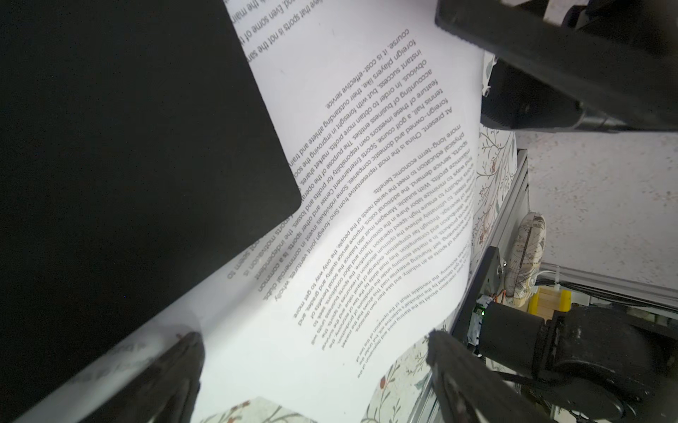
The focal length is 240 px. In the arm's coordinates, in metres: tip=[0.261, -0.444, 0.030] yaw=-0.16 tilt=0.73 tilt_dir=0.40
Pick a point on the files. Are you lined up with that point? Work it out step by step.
Files: at (366, 219)
Spot straight below the gripper: (278, 312)
Offset right in the image ≈ 0.060 m
Offset up in the image ≈ 0.039 m
Image right, in the arm's axes = (cos(yaw), sin(yaw)) = (cos(-0.16), sin(-0.16)) = (0.987, -0.159)
Image up, in the arm's axes = (-sin(yaw), cos(yaw)) = (0.159, 0.987)
Move = offset right × image right + offset up × image up = 0.060 × (0.987, -0.159) + 0.039 × (0.159, 0.987) = (0.065, 0.029) m
Target = tip + move = (0.261, -0.444) + (0.065, 0.029) = (0.326, -0.415) m
Length of the move = √(0.065² + 0.029²) = 0.071 m
Lined up (within 0.02 m)? 0.071 ≥ 0.02, so no
